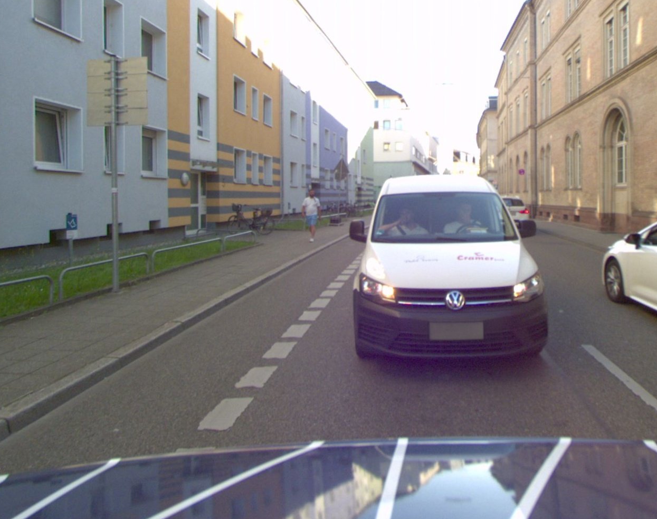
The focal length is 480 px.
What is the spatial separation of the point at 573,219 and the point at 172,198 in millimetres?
17601

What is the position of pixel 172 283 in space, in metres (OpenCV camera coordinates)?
(-2.66, 0.38, 9.29)

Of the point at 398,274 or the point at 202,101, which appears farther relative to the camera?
the point at 202,101

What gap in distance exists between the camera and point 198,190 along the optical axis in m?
17.0

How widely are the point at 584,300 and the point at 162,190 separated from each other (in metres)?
11.2

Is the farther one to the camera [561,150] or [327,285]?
[561,150]

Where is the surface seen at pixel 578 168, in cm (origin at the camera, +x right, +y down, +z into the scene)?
(1212, -429, 2118)

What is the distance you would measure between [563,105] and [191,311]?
22279 mm

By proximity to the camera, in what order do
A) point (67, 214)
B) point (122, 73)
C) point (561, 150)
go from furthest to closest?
point (561, 150), point (67, 214), point (122, 73)

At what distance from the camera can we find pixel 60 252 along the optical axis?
10876 millimetres

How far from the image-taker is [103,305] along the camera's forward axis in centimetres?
769

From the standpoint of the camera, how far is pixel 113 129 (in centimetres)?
747

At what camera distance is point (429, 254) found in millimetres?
4736

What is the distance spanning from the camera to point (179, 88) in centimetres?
1455

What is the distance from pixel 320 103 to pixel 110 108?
2448cm

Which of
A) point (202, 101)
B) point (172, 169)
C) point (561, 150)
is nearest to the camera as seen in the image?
point (172, 169)

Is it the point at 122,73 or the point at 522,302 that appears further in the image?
the point at 122,73

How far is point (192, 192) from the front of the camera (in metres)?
16.7

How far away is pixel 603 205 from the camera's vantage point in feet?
57.9

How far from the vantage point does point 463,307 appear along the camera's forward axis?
3.78m

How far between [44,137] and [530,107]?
88.5ft

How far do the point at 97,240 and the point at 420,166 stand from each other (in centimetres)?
6777

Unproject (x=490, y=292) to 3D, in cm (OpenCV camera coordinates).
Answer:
(136, 27, 387)
